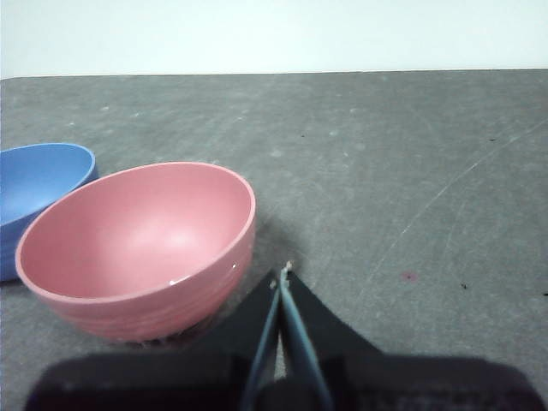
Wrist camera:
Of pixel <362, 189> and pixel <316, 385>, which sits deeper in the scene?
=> The more distant is pixel <362, 189>.
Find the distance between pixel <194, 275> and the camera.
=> I'd say 197 millimetres.
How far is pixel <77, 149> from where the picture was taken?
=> Maybe 356 millimetres.
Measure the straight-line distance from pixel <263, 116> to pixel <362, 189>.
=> Straight line: 248 millimetres.
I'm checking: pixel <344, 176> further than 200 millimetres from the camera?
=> Yes
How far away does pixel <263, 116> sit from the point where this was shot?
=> Roughly 581 millimetres from the viewpoint.
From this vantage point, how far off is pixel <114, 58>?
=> I'd say 831 millimetres.
